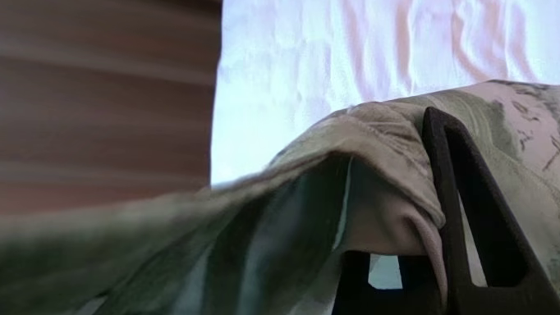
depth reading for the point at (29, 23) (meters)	1.3
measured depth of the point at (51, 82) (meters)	1.4
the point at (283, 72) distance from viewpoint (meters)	0.7
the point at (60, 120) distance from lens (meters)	1.4
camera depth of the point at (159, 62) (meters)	1.5
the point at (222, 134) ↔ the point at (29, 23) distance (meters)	0.8
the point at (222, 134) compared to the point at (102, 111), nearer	point at (222, 134)
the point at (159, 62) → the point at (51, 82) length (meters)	0.3
